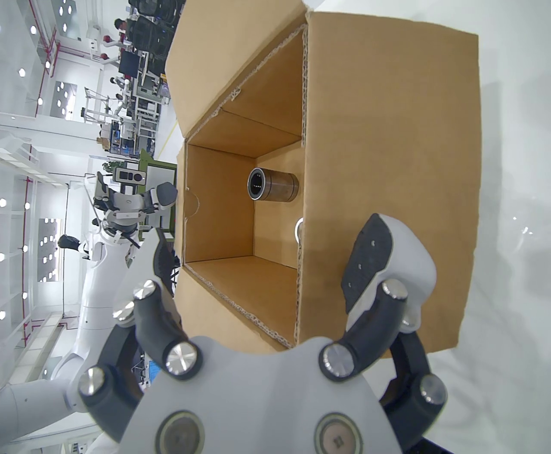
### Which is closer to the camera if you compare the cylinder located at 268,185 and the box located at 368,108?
The box is nearer the lens.

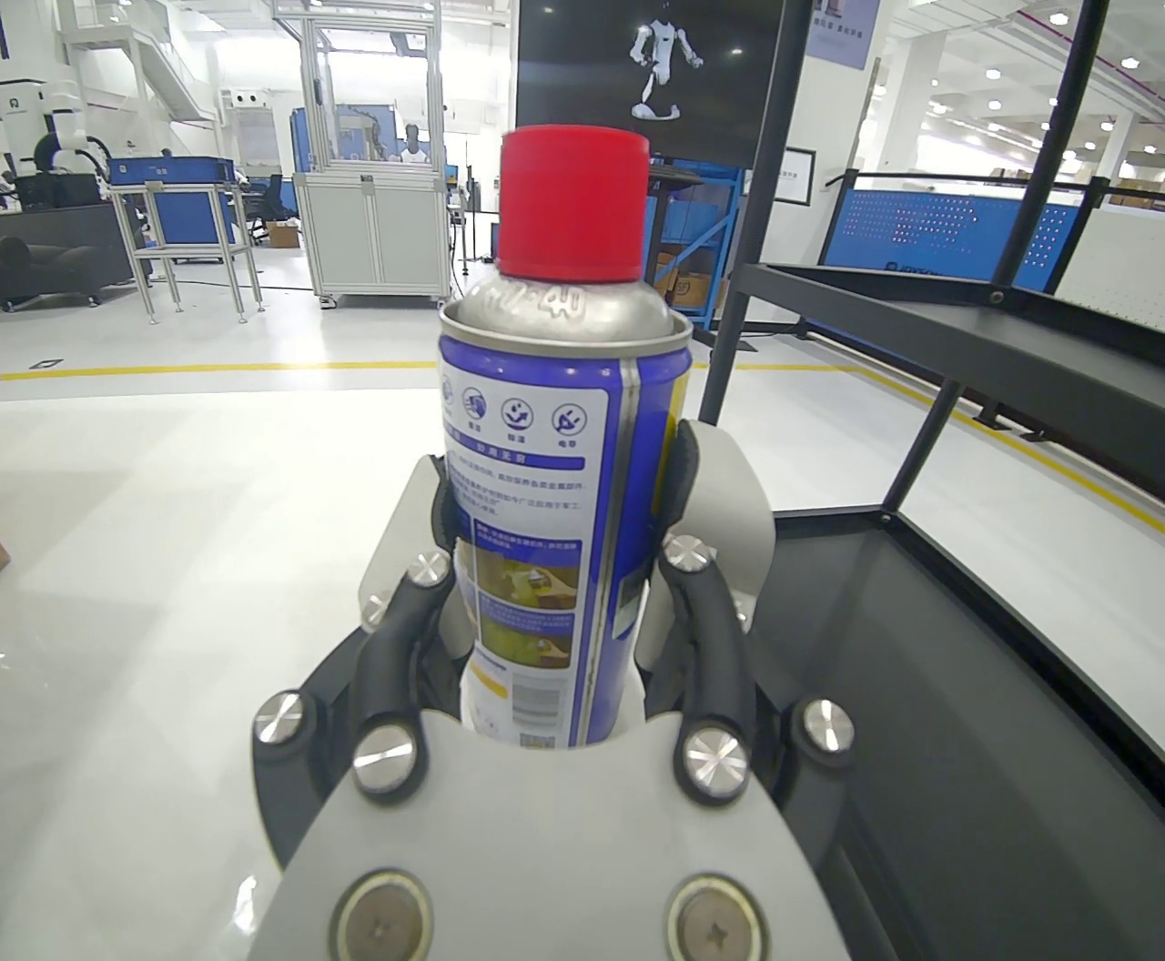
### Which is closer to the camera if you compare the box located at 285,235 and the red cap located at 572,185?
The red cap is nearer the lens.

